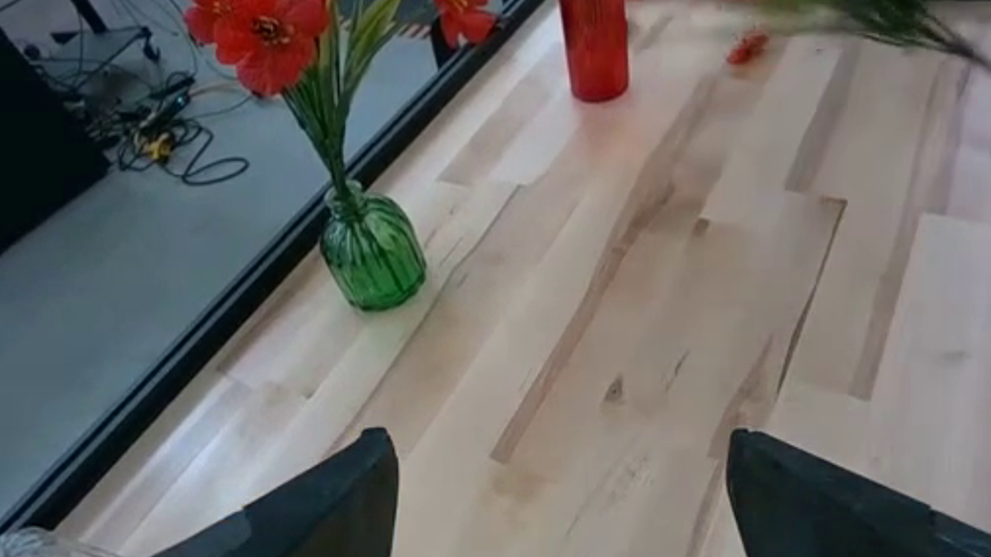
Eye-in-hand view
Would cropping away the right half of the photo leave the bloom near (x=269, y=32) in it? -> Yes.
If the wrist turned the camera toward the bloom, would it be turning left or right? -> Left.
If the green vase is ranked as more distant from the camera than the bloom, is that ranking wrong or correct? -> Correct.
